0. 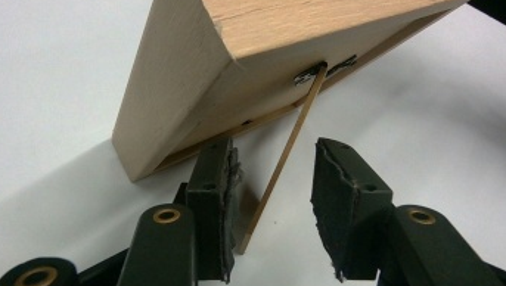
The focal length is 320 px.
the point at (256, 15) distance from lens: 6.8 cm.
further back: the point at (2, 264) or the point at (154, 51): The point at (2, 264).
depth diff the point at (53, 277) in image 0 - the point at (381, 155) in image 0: -16.1 cm.
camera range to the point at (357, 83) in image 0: 26.2 cm.
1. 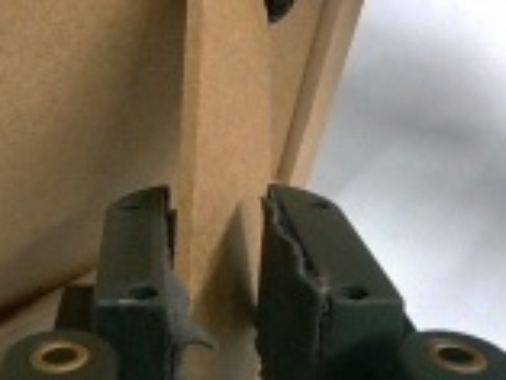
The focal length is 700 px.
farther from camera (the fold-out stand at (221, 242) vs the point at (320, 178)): The point at (320, 178).
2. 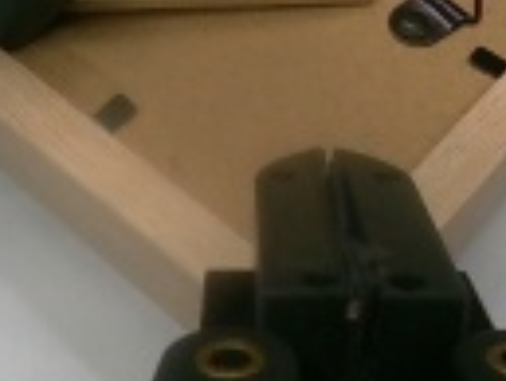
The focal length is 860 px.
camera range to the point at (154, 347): 14.0 cm.
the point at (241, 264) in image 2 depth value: 10.1 cm.
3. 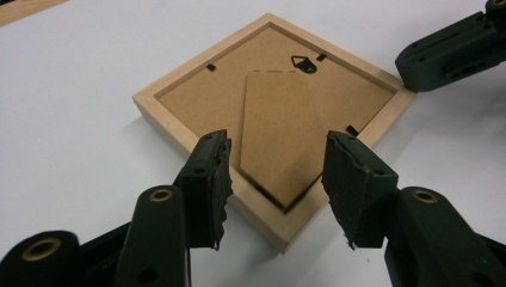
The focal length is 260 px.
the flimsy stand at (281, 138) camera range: 13.0 cm.
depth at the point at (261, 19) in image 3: 19.1 cm.
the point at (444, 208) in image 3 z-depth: 6.0 cm.
